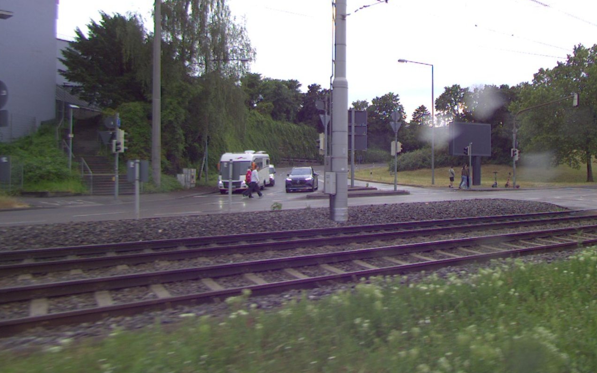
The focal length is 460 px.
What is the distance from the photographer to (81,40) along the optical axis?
132 feet

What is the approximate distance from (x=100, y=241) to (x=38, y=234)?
127 cm

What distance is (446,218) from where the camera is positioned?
13388 millimetres

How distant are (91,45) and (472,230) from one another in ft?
121

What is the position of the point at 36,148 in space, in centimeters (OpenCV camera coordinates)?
(-1676, -245, 3190)

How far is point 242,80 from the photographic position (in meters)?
43.9

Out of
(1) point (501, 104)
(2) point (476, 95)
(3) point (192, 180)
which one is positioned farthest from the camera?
(2) point (476, 95)

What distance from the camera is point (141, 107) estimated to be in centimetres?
3547

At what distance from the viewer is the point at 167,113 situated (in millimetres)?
33422

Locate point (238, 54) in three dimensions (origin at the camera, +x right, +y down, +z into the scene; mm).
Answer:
(-4805, -10387, 37917)

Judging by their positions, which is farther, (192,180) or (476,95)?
(476,95)

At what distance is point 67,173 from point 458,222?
2446 centimetres

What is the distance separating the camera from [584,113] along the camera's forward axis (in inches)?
1906

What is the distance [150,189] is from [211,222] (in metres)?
18.9

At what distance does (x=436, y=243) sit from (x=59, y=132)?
37623 mm

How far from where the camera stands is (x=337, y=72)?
1322 cm

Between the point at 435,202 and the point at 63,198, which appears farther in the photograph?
the point at 63,198

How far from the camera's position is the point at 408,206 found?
1445 centimetres

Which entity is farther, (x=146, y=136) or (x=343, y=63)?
(x=146, y=136)

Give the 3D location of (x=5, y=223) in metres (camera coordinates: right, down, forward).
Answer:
(-5.85, 0.69, 10.11)

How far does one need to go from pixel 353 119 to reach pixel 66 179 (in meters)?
18.4

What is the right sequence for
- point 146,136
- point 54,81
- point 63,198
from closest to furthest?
point 63,198
point 146,136
point 54,81

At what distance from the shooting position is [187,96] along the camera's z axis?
36.4m
